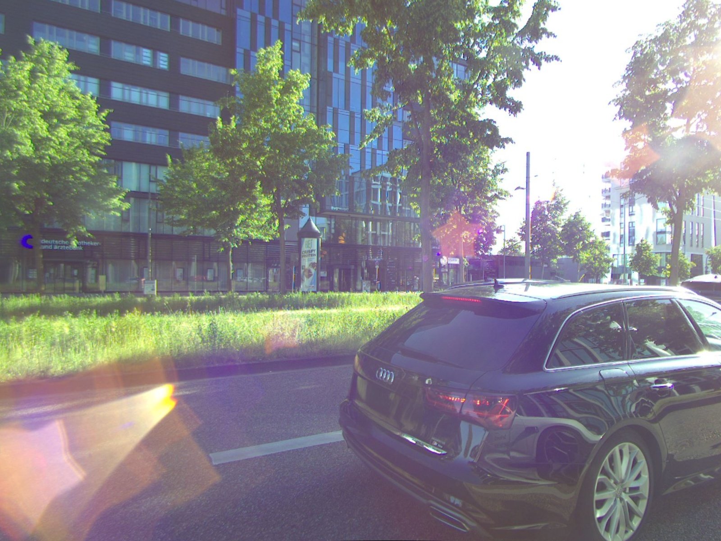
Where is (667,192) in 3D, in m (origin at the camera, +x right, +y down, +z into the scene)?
(10.17, -2.49, 14.03)

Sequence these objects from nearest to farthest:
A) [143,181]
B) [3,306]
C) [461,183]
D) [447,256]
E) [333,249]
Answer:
1. [3,306]
2. [461,183]
3. [143,181]
4. [333,249]
5. [447,256]

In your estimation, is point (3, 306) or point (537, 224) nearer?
point (3, 306)

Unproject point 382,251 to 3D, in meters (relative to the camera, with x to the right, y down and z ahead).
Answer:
(2.53, -2.06, 50.27)

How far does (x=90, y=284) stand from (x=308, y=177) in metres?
34.4

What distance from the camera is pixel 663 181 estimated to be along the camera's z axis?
48.7ft

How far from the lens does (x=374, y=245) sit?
50049 millimetres

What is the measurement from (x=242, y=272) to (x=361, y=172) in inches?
1449

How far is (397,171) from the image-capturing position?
30.8 feet

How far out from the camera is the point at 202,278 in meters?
42.7

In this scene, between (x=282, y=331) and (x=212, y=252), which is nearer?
(x=282, y=331)

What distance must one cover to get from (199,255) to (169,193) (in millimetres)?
13187

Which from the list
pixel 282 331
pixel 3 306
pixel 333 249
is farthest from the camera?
pixel 333 249

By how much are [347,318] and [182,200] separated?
73.2 ft

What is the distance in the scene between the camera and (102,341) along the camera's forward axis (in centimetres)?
732

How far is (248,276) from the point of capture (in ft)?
146

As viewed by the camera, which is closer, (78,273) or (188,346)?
(188,346)

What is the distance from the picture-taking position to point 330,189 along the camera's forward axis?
2154 cm

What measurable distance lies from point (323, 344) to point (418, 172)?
13.6ft

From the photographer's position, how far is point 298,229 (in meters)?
30.0

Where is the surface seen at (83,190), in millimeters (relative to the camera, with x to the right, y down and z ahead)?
(-15399, -4269, 26002)

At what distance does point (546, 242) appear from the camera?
41662 millimetres

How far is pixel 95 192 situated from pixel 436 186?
19.1m
